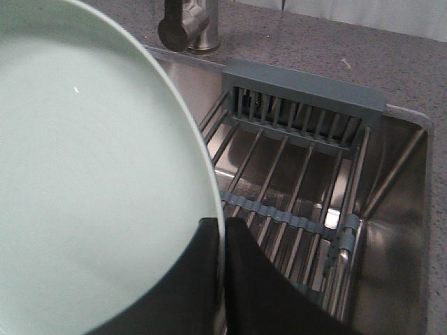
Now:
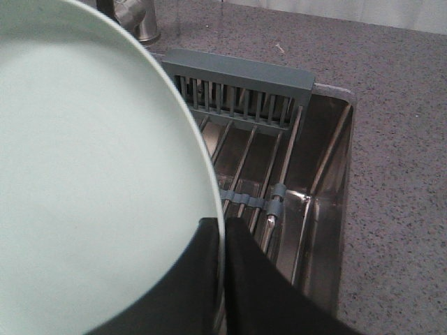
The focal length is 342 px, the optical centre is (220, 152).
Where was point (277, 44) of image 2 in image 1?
[343, 59]
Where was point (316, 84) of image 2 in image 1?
[387, 105]
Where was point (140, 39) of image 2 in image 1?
[200, 47]
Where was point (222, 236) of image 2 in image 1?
on the gripper
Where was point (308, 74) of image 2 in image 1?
[381, 94]
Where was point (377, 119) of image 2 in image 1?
out of view
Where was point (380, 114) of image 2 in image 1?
out of view
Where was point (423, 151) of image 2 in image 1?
out of view
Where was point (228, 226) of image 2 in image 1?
on the gripper
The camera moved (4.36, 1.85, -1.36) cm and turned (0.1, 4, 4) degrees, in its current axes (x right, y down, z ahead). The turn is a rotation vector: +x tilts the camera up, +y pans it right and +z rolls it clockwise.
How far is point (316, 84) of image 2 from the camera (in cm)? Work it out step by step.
Match in image 1: (387, 105)
Lens distortion: small
Without the rotation = (387, 105) rotated by (-0.1, -4, -4) degrees = (355, 97)
Disparity in x = 355 − 316 = 39 px
Pixels from centre = 355 − 220 = 135 px
Depth = (focal length × move right − pixels from centre × move ahead) ÷ disparity = (342 × 4.36 − 135 × (-1.36)) ÷ 39 = (1491.12 − (-183.6)) ÷ 39 = 1674.72 ÷ 39 = 42.9 cm
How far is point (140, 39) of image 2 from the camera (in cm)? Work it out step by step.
Match in image 1: (200, 47)
Lens distortion: small
Without the rotation = (200, 47) rotated by (-0.1, -4, -4) degrees = (169, 49)
Disparity in x = 169 − 140 = 29 px
Pixels from centre = 169 − 220 = -51 px
Depth = (focal length × move right − pixels from centre × move ahead) ÷ disparity = (342 × 4.36 − (-51) × (-1.36)) ÷ 29 = (1491.12 − 69.36) ÷ 29 = 1421.76 ÷ 29 = 49.0 cm
